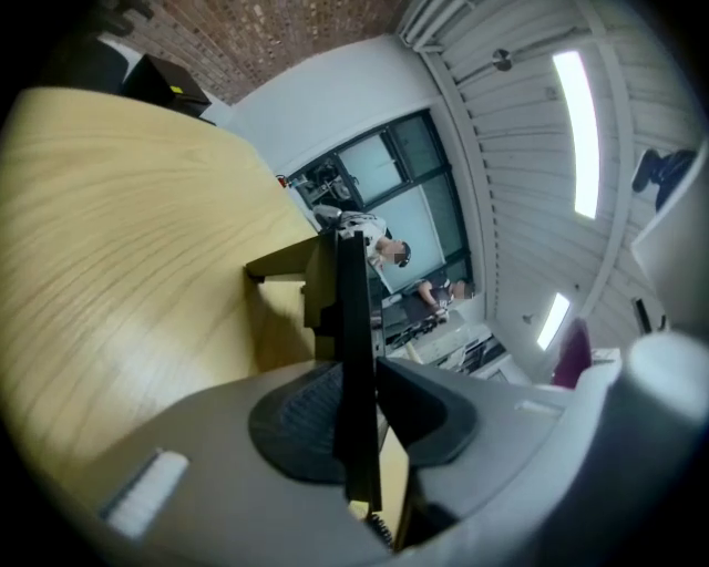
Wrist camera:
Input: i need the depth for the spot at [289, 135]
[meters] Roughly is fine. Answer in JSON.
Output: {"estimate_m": 1.4}
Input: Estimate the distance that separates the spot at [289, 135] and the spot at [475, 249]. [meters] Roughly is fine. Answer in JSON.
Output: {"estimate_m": 3.3}
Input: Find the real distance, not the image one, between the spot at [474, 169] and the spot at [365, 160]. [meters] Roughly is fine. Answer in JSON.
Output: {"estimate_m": 1.5}
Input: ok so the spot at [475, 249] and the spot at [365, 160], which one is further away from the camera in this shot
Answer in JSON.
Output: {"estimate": "spot at [475, 249]"}
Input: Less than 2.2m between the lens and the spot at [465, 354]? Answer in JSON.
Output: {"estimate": false}
